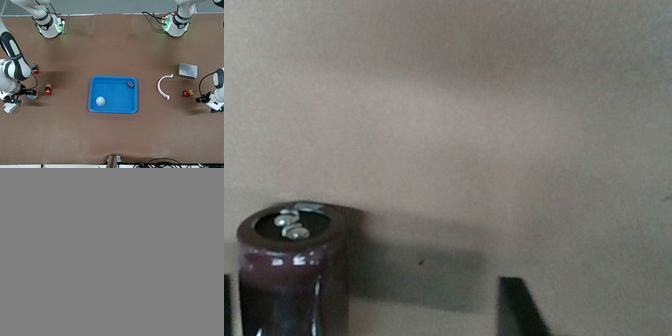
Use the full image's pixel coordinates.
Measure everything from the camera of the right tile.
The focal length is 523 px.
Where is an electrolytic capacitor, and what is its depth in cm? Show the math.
Pixel: (296, 325)
Opposite edges: (242, 317), (349, 315)
Size in the image = √((349 - 242)² + (317 - 315)²) = 107 px
Real size ≈ 2.9 cm
Distance from the camera = focal length × real size / size in the image = 523 × 2.9 / 107 = 14.2 cm
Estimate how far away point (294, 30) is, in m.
0.149
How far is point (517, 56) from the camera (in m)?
0.143
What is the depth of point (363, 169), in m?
0.157
